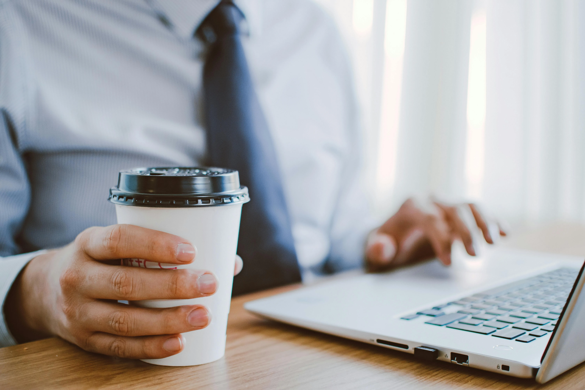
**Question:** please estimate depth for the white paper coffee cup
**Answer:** 16.4 inches

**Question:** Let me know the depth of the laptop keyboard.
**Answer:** 20.2 inches

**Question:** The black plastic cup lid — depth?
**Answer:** 15.9 inches

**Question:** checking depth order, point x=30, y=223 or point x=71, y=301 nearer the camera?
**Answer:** point x=71, y=301

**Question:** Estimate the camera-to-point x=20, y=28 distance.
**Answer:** 28.2 inches

